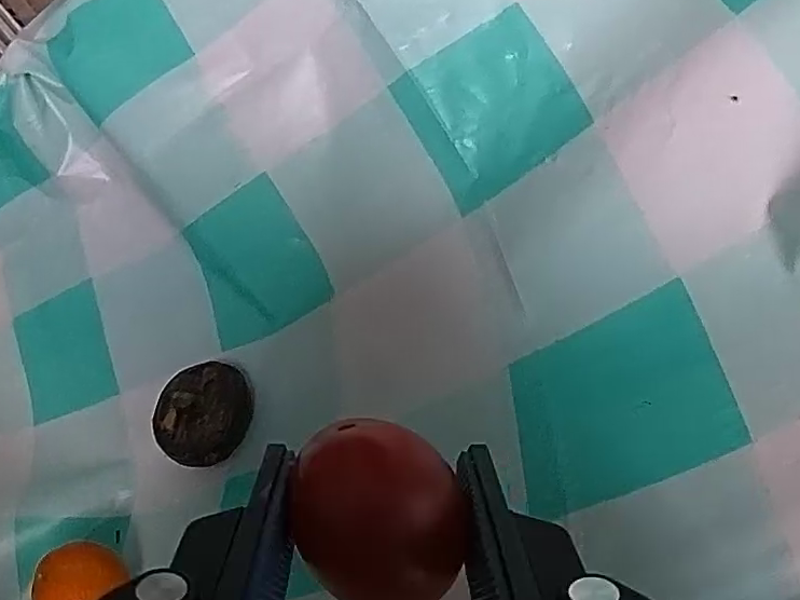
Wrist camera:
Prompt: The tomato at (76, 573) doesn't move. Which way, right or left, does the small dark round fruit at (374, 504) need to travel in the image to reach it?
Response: left

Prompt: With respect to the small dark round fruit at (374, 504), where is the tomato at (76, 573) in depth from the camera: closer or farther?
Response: farther

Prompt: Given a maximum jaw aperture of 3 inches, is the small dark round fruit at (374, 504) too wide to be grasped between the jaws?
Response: Nope.

